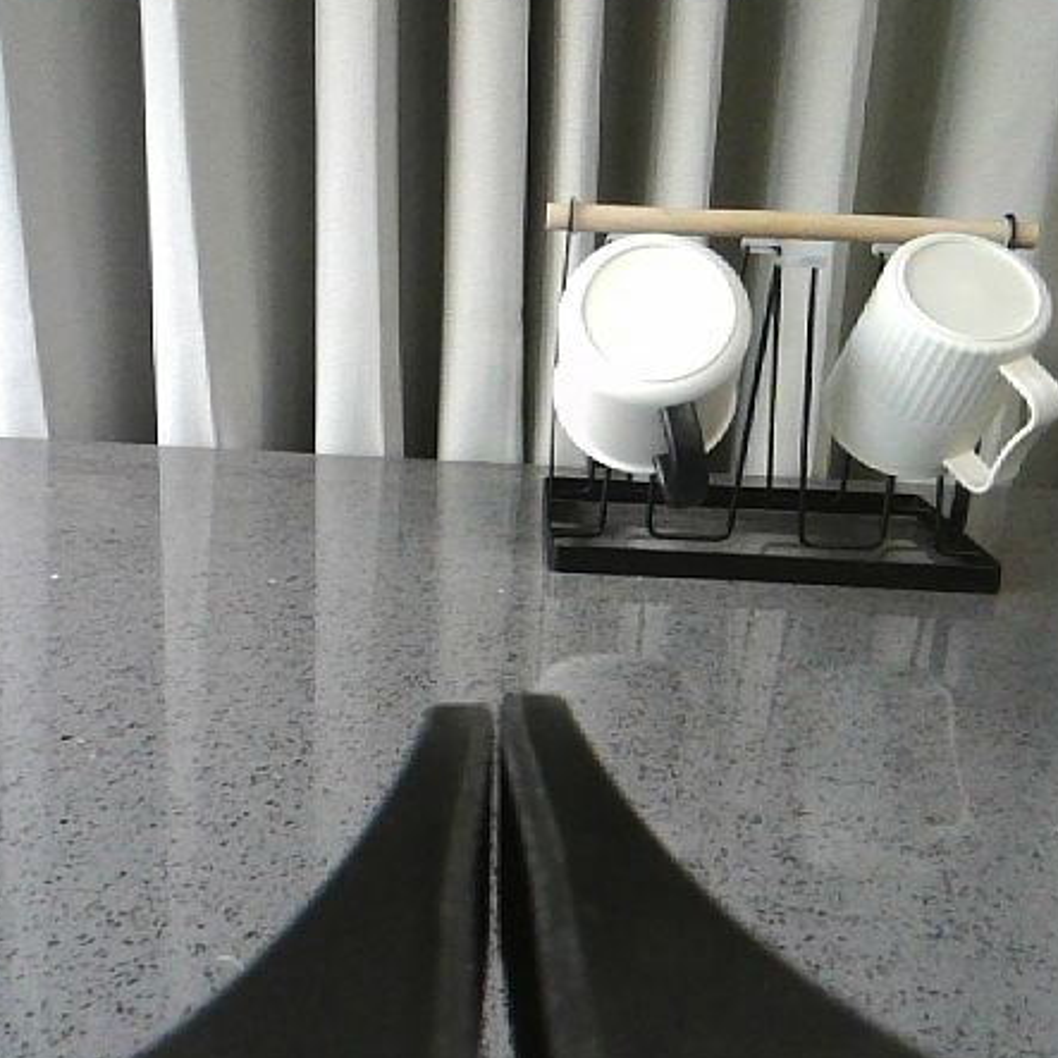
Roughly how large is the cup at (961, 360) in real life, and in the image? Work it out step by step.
Actual size: about 11.4 cm
Opposite edges: (901, 477), (1016, 257)
Size in the image = sqrt((1016 - 901)^2 + (477 - 257)^2) = 248 px
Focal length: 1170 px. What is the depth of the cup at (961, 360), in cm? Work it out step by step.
Depth = focal length * actual size / size in the image = 1170 * 11.4 / 248 = 53.8 cm
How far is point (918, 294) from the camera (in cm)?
52.3
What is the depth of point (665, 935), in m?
0.073
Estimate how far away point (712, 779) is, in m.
0.393
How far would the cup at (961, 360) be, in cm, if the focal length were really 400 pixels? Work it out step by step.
Depth = focal length * actual size / size in the image = 400 * 11.4 / 248 = 18.4 cm
